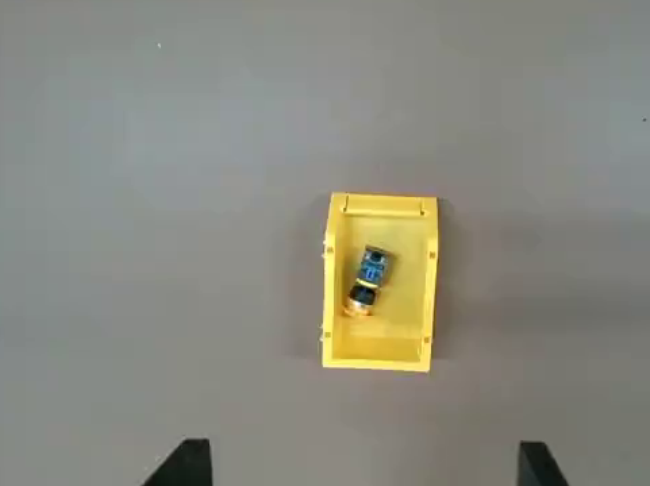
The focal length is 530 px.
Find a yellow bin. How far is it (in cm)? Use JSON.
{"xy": [388, 339], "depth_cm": 60.8}
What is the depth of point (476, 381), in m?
0.63
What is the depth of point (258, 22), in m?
0.55
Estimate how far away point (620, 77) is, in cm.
56.5
